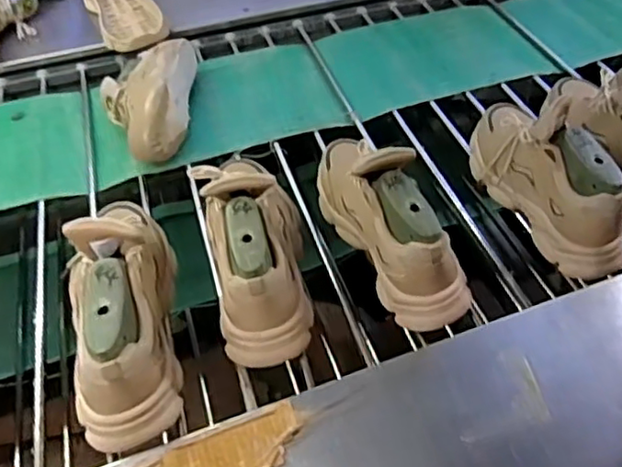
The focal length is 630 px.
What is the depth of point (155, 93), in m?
0.976
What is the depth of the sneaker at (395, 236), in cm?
79.5
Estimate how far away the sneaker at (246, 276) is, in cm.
76.4
